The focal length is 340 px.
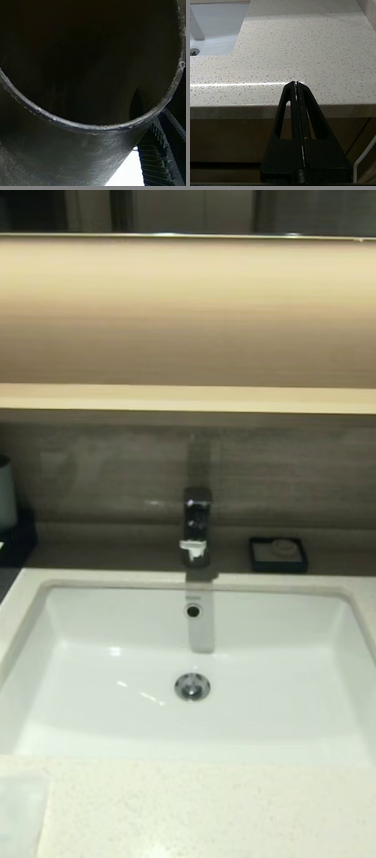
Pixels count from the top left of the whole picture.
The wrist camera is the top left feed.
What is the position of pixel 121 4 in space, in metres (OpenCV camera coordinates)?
(0.008, -0.026, 0.106)

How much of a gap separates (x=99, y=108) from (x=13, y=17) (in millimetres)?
46

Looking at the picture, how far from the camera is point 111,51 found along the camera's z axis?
0.116 metres

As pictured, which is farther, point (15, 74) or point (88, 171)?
point (15, 74)

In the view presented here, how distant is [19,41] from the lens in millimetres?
113

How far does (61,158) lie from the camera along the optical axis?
0.081 meters

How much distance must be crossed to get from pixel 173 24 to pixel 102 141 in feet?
0.122

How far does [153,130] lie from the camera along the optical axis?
9.6 centimetres

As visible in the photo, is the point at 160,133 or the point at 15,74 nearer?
the point at 160,133

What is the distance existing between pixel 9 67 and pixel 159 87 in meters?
0.053

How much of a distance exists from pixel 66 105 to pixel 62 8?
1.67 inches

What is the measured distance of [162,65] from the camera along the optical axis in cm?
9.4

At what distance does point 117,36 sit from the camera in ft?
0.367

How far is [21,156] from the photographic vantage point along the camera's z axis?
86 millimetres

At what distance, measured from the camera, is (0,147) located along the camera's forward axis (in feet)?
0.302

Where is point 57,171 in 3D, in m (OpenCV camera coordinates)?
(-0.009, 0.020, 0.087)
